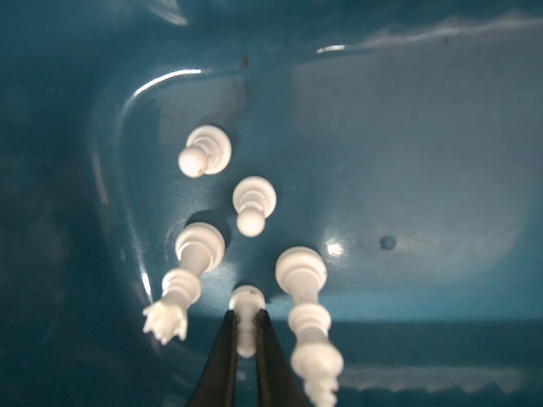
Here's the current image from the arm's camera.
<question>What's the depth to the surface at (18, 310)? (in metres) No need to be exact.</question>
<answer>0.06 m.</answer>
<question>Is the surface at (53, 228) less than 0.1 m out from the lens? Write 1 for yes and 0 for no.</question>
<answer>1</answer>
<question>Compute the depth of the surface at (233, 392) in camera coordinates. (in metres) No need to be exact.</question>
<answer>0.07 m.</answer>
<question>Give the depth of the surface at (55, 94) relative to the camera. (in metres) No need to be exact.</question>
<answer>0.05 m.</answer>
